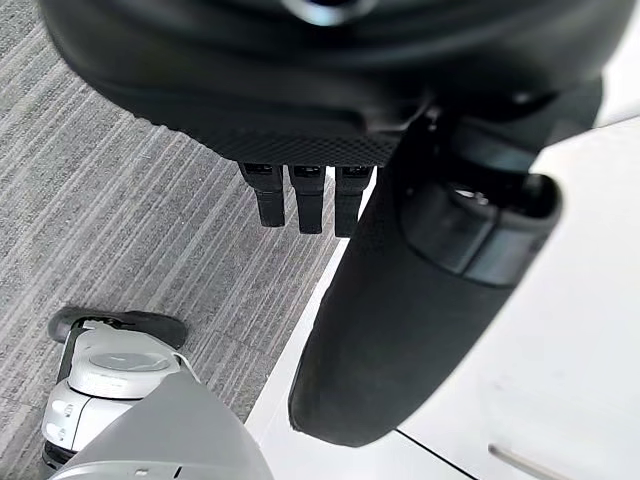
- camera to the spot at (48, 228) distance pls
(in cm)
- Estimated at 48.0 cm.
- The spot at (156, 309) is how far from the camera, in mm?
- Roughly 545 mm from the viewpoint.
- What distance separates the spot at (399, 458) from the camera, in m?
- Roughly 0.337 m.
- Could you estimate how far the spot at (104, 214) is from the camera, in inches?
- It's about 20.2 in away.
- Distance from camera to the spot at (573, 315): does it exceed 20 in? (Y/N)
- N
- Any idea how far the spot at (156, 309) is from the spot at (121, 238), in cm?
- Around 13.9 cm.
